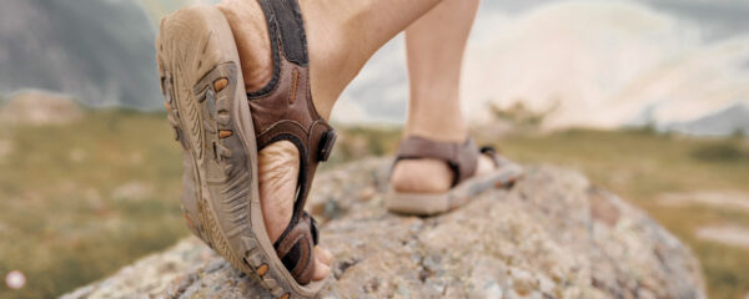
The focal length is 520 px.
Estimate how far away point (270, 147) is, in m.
0.46
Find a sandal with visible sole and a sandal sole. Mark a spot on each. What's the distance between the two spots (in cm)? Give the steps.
Sandal with visible sole: pixel (461, 176), depth ≈ 76.0 cm
Sandal sole: pixel (453, 193), depth ≈ 72.5 cm
Offset in the image plane ≈ 2.8 cm
Depth offset = 76.0 - 72.5 = 3.5 cm
Total distance = √(offset in the image plane² + depth offset²) = √(2.8² + 3.5²) = 4.5 cm
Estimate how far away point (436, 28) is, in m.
0.71
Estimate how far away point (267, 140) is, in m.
0.46
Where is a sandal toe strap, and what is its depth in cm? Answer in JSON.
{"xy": [298, 248], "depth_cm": 48.1}
